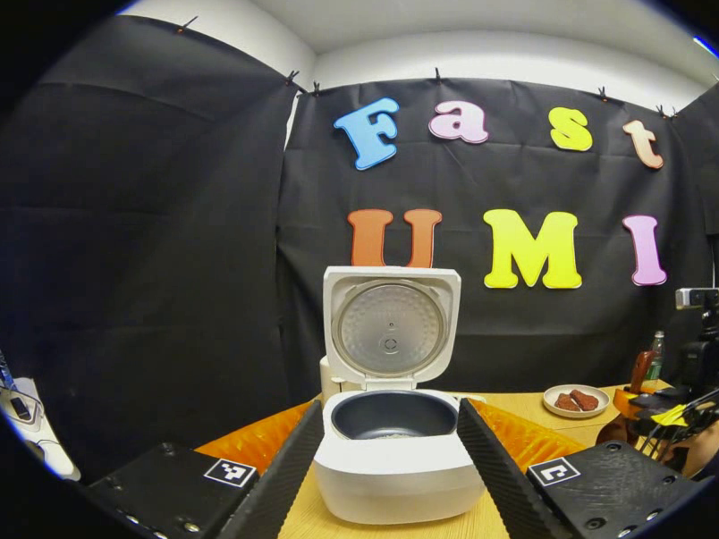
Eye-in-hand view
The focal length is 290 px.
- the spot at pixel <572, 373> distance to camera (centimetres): 70.0
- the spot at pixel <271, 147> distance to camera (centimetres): 95.0
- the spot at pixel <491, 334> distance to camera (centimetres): 81.0
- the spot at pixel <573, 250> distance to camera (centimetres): 74.7
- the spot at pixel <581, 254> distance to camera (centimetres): 73.4
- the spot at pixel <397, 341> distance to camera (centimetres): 47.7
